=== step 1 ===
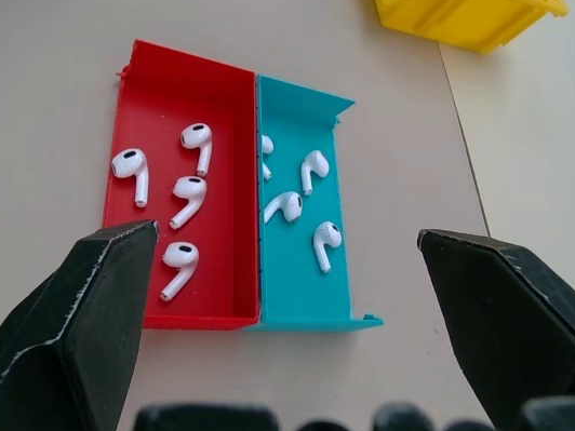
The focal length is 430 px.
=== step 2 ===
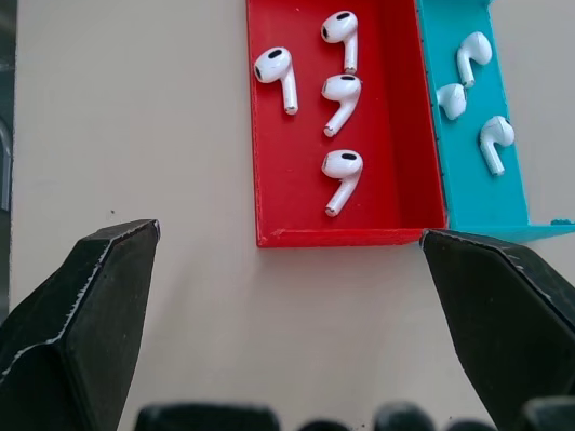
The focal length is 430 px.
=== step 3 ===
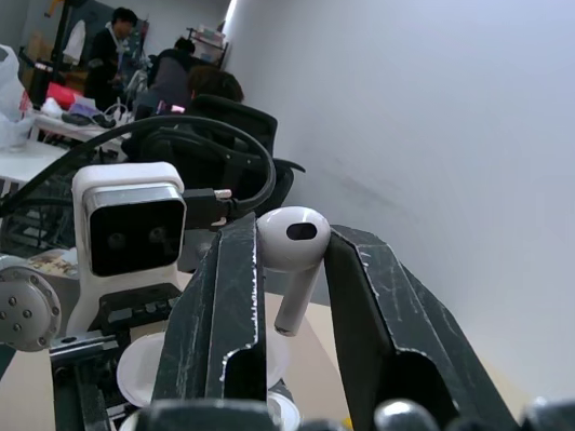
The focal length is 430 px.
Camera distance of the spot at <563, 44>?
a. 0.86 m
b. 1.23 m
a
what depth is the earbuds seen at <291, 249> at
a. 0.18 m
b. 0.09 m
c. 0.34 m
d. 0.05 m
b
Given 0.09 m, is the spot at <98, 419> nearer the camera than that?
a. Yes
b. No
b
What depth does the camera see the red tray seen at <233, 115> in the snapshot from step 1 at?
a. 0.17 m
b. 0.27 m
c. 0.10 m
b
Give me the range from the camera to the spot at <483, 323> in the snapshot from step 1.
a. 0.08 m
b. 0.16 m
a
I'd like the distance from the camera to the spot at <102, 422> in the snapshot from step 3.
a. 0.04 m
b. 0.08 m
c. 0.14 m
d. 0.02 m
c
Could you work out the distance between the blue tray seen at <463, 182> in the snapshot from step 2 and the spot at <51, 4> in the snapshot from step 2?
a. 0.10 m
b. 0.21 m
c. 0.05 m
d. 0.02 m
b
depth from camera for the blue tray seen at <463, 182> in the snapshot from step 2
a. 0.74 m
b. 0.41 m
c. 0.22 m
c
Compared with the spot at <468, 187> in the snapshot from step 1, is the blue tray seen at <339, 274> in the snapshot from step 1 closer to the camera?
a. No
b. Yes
b
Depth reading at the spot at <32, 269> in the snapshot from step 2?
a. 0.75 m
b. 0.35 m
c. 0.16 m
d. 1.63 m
c
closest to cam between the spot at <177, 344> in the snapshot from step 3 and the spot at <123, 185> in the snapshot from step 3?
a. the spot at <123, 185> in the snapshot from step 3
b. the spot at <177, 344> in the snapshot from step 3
b
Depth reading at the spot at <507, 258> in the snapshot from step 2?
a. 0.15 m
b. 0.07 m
b
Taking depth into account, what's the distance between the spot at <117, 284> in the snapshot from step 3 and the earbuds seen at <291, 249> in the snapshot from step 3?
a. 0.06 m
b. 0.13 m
b
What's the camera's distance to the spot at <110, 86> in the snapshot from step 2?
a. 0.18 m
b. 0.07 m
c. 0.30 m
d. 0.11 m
a
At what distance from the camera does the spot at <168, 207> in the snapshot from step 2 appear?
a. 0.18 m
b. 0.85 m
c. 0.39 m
a
